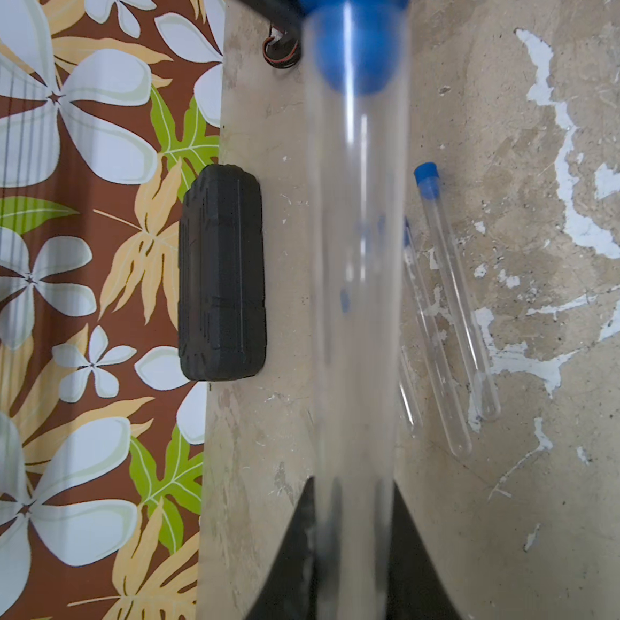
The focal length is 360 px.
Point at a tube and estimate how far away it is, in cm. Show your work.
Pixel: (485, 402)
Opposite edges: (427, 162), (488, 419)
Span in the image = sqrt((488 - 427)**2 + (419 - 162)**2) = 264 px
Real span ~ 16.2 cm
Distance from the camera = focal length * real span / span in the image = 360 * 16.2 / 264 = 22.1 cm
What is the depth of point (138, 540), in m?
0.537
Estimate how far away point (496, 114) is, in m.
0.225
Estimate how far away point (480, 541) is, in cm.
21.8
